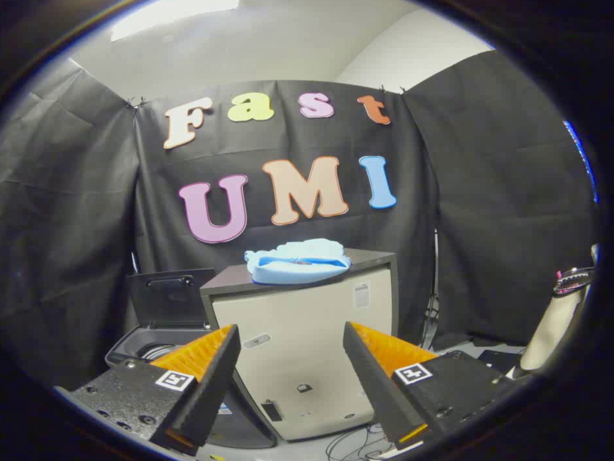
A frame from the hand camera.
<question>Is pixel <429, 168> farther from the camera than the washing machine at <151, 348>, or is it the other way around? Return JSON.</question>
<answer>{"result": "pixel <429, 168>"}</answer>
<question>Farther one, the clothes at <297, 261> or pixel <203, 208>? Return JSON.</question>
<answer>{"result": "pixel <203, 208>"}</answer>
<question>Depth to the cream cabinet at <300, 348>, please. (Unit: cm) Return JSON.</question>
<answer>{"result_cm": 35.9}</answer>
<question>Depth to pixel <160, 196>, please. (Unit: cm) Return JSON.</question>
<answer>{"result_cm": 77.4}</answer>
